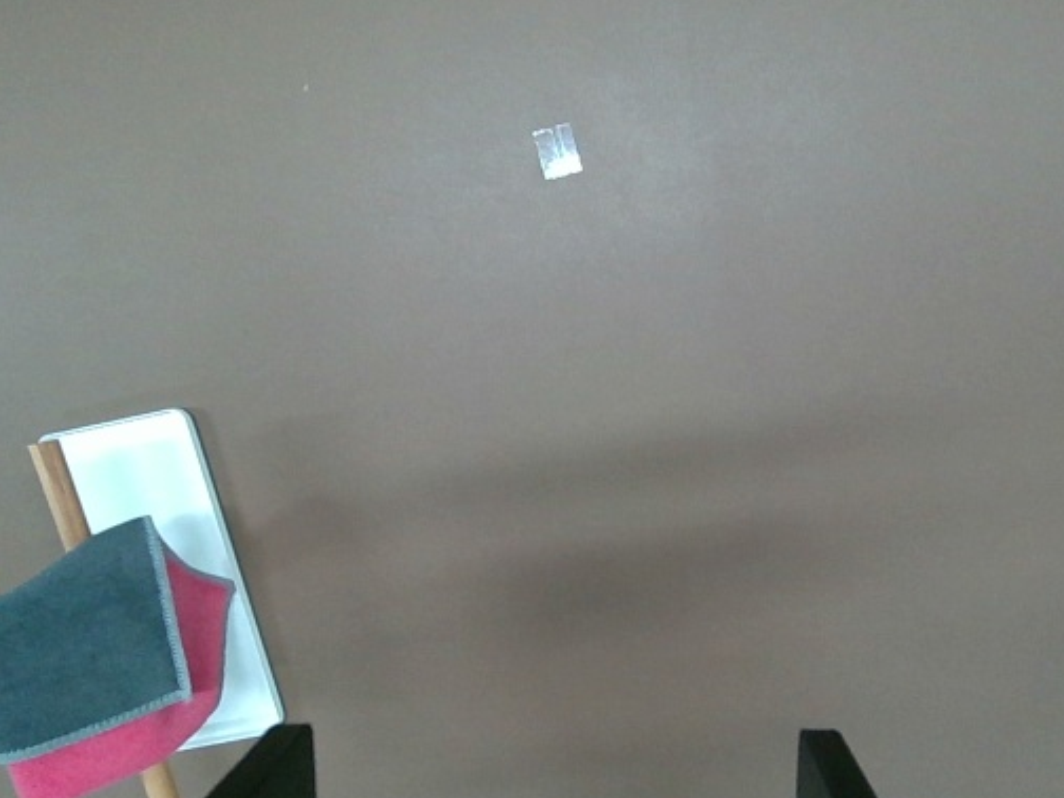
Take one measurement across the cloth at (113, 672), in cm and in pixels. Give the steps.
Real size ≈ 12.9 cm
Endpoints: (49, 567), (165, 756)
Apparent size = √((165 - 49)² + (756 - 567)²) = 222 px
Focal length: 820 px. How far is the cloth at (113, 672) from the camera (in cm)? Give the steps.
Distance from the camera = focal length · real size / apparent size = 820 · 12.9 / 222 = 47.6 cm
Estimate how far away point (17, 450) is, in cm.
54.7
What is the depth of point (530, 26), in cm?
48.7
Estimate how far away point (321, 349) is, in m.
0.528
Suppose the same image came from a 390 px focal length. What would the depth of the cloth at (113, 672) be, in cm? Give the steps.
Distance from the camera = focal length · real size / apparent size = 390 · 12.9 / 222 = 22.7 cm
